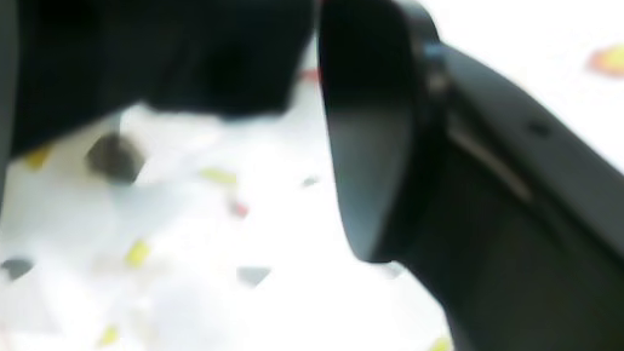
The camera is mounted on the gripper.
Q: Tell me the distance from the viewpoint to the surface at [522, 3].
[a] 4 inches
[b] 7 inches
A: [b]
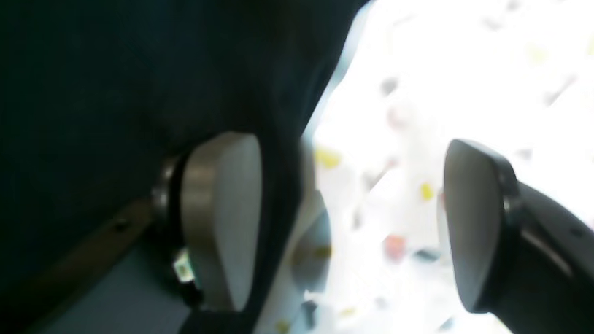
Q: Tell me the distance from the viewpoint to the surface at [263, 264].
[a] 2 inches
[b] 1 inch
[c] 4 inches
[d] 7 inches
A: [d]
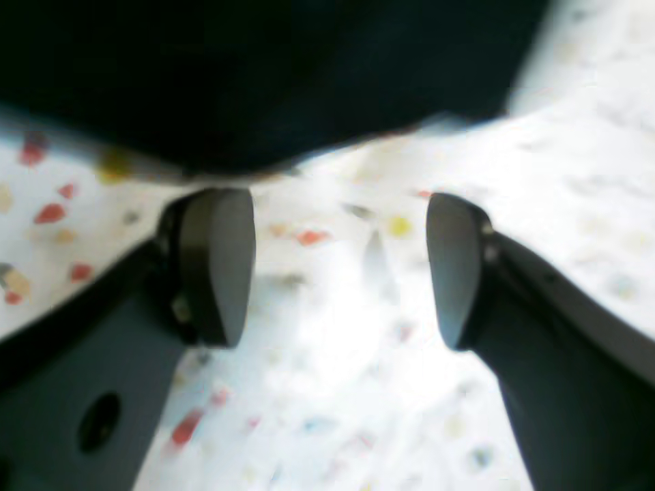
Q: Tell me the distance from the viewpoint to the surface at [641, 284].
[a] 16 inches
[b] 7 inches
A: [b]
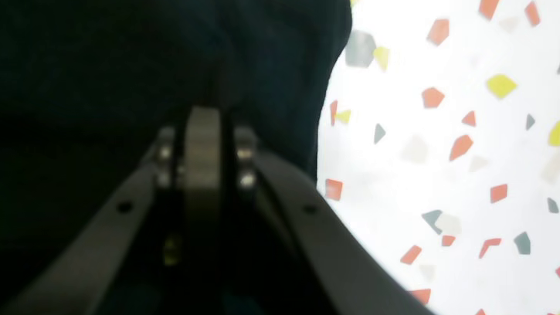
Q: Tell me the distance from the viewpoint to the surface at [463, 113].
[a] 16 inches
[b] 3 inches
[c] 7 inches
[d] 2 inches
A: [c]
